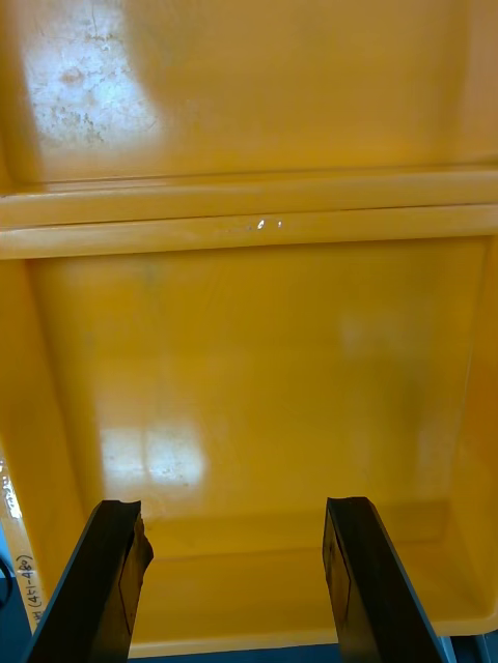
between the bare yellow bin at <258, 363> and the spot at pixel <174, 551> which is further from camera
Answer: The spot at pixel <174, 551>
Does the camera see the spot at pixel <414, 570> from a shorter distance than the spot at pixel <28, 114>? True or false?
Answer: False
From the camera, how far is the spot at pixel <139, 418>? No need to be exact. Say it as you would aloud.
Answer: Three hundred one millimetres
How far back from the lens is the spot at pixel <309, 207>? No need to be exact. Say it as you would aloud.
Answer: One hundred ninety-four millimetres
